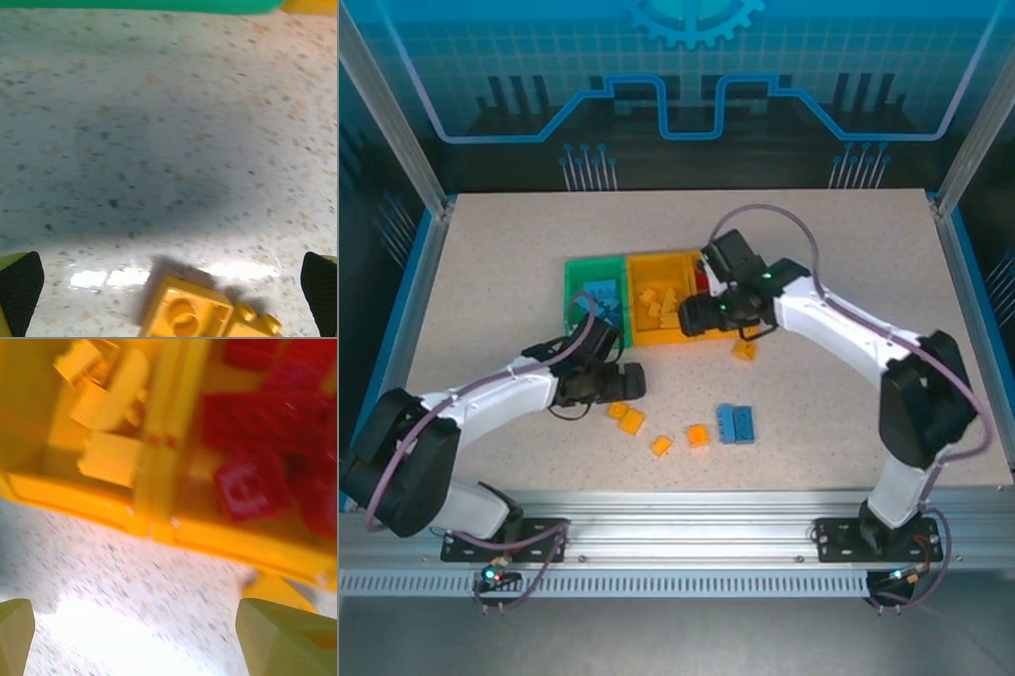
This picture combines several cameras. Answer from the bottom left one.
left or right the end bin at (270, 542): right
